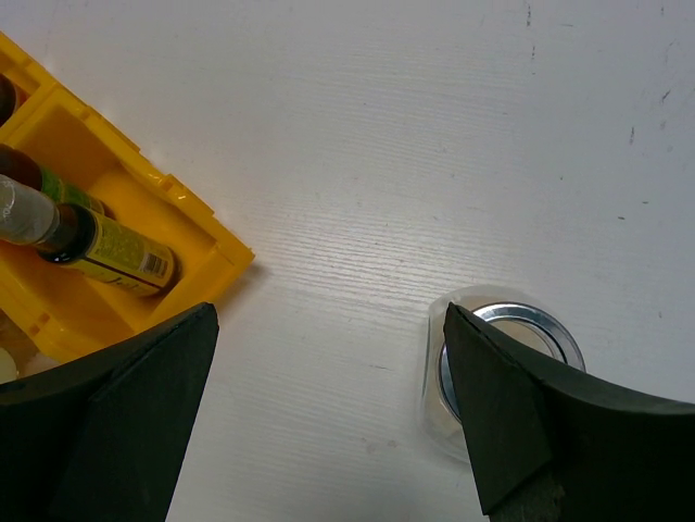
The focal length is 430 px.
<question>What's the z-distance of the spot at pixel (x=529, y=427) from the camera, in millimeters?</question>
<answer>~80 millimeters</answer>
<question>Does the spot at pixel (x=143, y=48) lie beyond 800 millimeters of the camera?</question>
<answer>no</answer>
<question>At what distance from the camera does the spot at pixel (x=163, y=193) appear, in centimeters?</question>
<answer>~27.9 centimeters</answer>
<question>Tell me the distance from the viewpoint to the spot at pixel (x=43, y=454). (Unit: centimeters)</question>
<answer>~6.6 centimeters</answer>
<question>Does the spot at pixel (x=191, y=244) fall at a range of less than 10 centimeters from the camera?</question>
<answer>no</answer>
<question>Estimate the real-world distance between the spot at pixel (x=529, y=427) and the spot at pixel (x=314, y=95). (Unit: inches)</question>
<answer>~13.5 inches</answer>
